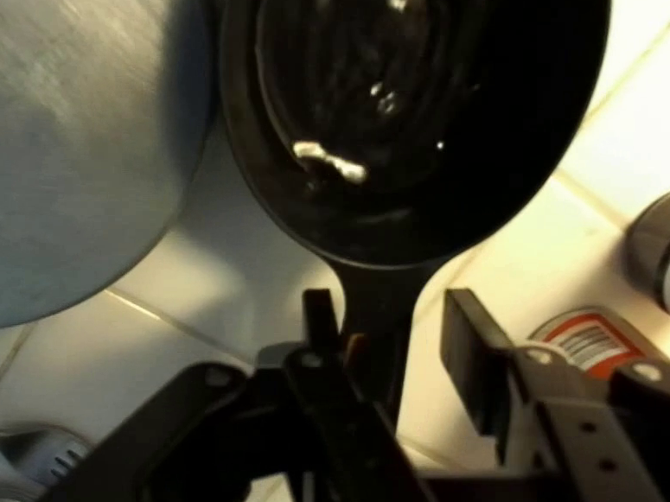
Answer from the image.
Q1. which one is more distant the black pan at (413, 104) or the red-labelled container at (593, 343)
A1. The red-labelled container.

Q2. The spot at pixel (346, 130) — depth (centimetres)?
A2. 17.3 centimetres.

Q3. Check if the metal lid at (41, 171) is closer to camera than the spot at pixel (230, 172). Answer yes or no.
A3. Yes.

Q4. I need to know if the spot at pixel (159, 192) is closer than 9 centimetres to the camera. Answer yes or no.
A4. No.

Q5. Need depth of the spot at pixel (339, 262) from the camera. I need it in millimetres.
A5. 154 millimetres.

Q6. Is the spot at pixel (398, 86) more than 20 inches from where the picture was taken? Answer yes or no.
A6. No.

